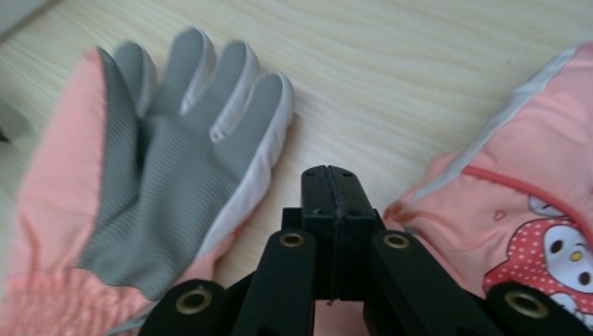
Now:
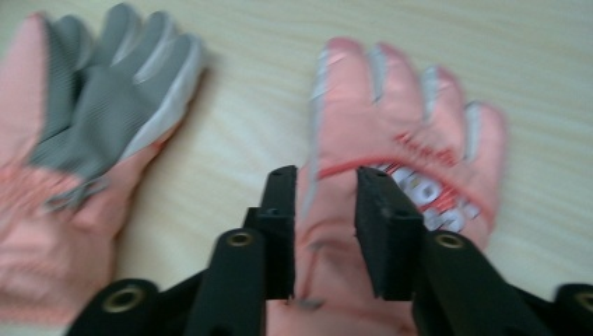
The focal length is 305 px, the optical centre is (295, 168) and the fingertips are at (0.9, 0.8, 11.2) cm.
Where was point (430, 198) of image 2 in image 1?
out of view
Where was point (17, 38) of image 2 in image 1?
[70, 84]
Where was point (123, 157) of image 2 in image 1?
[198, 256]
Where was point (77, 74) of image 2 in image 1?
[140, 127]
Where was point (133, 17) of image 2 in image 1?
[206, 48]
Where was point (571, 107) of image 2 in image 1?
out of view
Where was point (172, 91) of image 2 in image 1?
[258, 155]
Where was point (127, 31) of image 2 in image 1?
[198, 66]
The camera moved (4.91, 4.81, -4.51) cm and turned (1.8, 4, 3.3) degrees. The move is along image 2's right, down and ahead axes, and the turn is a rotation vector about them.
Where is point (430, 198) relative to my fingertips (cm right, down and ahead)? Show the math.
In image 1: out of view, so can't triangulate
Depth ≈ 13.2 cm
Right of the camera = (x - centre x) * depth / focal length = (430 - 295) * 13.2 / 305 = 5.8 cm
Down from the camera = (y - centre y) * depth / focal length = (198 - 168) * 13.2 / 305 = 1.3 cm
Offset = (right, down, depth) - fingertips = (5.8, 1.3, 13.2) - (0.9, 0.8, 11.2) = (4.9, 0.5, 2.0) cm
Would closing now pinch that exact spot? no
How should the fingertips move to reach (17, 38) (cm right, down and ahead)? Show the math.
In image 1: (70, 84)
Lens distortion: small
With the camera's turn undone = (70, 84) rotated by (-1.8, -4, -3.3) degrees = (33, 104)
Parallax in y = 104 - 38 = 66 px
Pixels from centre = 104 - 168 = -64 px
Depth = (focal length * move down - pixels from centre * move ahead) / parallax = (305 * 4.81 - (-64) * (-4.51)) / 66 = (1467.05 - 288.64) / 66 = 1178.41 / 66 = 17.9 cm
Right of the camera = (x - centre x) * depth / focal length = (17 - 295) * 17.9 / 305 = -16.3 cm
Down from the camera = (y - centre y) * depth / focal length = (38 - 168) * 17.9 / 305 = -7.6 cm
Offset = (right, down, depth) - fingertips = (-16.3, -7.6, 17.9) - (0.9, 0.8, 11.2) = (-17.2, -8.4, 6.7) cm
Would closing now pinch that exact spot? no
